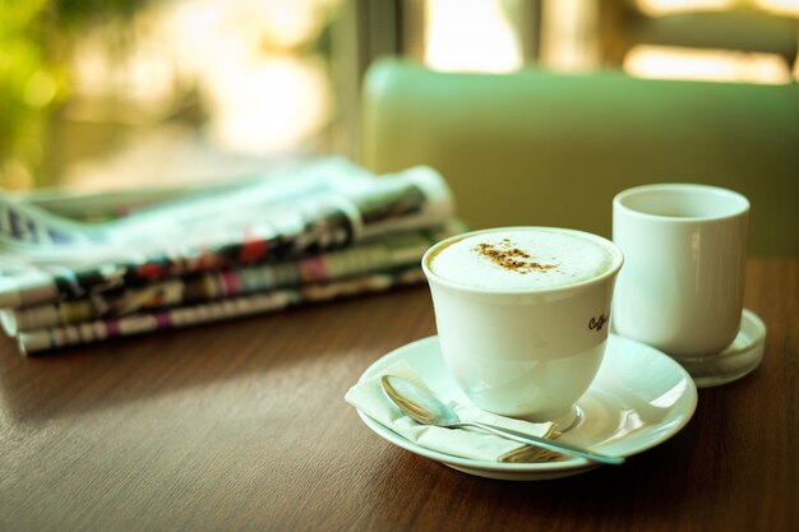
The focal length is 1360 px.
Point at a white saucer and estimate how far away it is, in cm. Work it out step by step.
Location: (608, 406)
Endpoints: (360, 413), (694, 403)
Apparent size = sqrt((694 - 360)**2 + (413 - 403)**2) = 334 px
True size ~ 15.8 cm
Depth = focal length * true size / apparent size = 1360 * 15.8 / 334 = 64.3 cm
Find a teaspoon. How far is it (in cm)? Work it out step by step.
Location: (449, 419)
Endpoints: (383, 391), (620, 462)
Apparent size = sqrt((620 - 383)**2 + (462 - 391)**2) = 247 px
True size ~ 11.6 cm
Depth = focal length * true size / apparent size = 1360 * 11.6 / 247 = 63.9 cm
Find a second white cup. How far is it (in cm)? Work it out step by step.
Location: (680, 267)
Endpoints: (679, 184), (682, 356)
Apparent size = sqrt((682 - 679)**2 + (356 - 184)**2) = 172 px
True size ~ 8.6 cm
Depth = focal length * true size / apparent size = 1360 * 8.6 / 172 = 68.0 cm
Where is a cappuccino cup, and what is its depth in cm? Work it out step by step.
Location: (522, 317)
Endpoints: (507, 227), (540, 419)
Apparent size = sqrt((540 - 507)**2 + (419 - 227)**2) = 195 px
True size ~ 8.6 cm
Depth = focal length * true size / apparent size = 1360 * 8.6 / 195 = 60.0 cm
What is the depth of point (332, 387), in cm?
70.1
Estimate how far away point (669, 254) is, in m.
0.672
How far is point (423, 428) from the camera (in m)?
0.612
